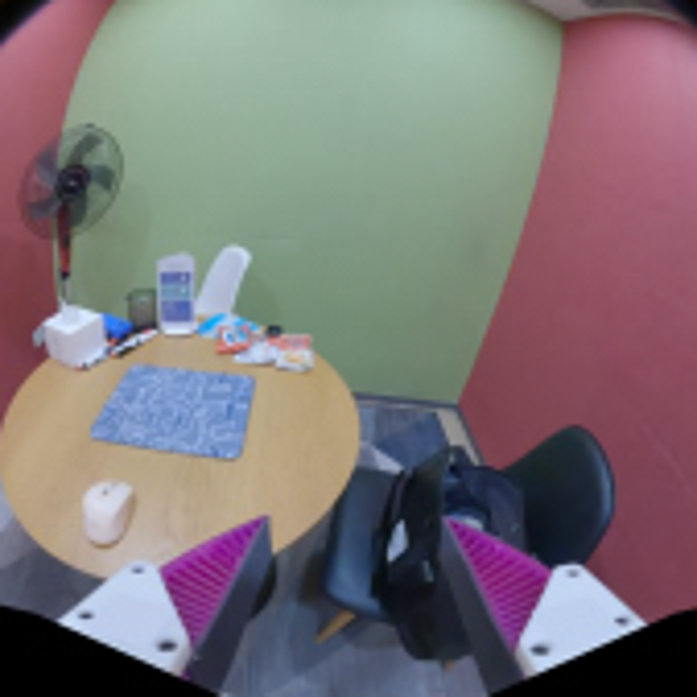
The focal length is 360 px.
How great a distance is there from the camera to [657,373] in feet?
2.55

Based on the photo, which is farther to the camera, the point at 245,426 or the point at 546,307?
the point at 546,307

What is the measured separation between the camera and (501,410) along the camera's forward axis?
5.385 feet

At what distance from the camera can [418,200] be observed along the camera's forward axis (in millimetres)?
1521

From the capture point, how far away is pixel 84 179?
89.2 centimetres

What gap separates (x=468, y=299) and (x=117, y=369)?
5.222 feet

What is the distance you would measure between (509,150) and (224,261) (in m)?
1.38

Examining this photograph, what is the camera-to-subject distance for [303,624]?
89.2cm

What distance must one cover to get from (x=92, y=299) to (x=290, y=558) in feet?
5.33

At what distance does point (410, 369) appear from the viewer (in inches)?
77.39

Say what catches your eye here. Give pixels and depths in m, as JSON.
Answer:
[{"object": "patterned mousepad", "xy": [183, 414], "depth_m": 0.626}, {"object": "round wooden table", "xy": [59, 447], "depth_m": 0.471}]

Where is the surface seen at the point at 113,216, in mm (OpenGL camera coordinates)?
(-1131, 679, -1383)

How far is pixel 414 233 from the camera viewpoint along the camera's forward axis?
160.0 cm

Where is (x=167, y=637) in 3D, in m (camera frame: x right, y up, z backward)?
(-0.046, -0.068, -0.057)

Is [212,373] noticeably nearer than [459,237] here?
Yes

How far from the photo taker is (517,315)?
1.60 m

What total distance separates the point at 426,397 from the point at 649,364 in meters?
1.37

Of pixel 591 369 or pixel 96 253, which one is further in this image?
pixel 96 253
